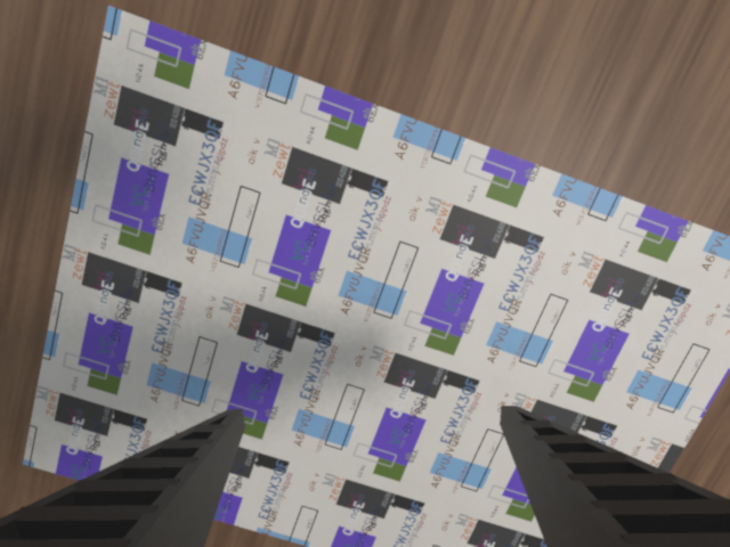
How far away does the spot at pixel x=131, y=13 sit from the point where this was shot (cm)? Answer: Its depth is about 15.1cm.
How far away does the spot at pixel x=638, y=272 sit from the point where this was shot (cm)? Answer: Its depth is about 17.2cm.
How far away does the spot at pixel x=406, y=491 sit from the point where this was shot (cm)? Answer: Its depth is about 19.6cm.
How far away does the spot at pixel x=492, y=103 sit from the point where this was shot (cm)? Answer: Its depth is about 15.8cm.
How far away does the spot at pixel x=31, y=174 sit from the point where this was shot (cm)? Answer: Its depth is about 16.4cm.
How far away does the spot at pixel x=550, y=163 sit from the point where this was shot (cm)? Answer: Its depth is about 16.3cm.
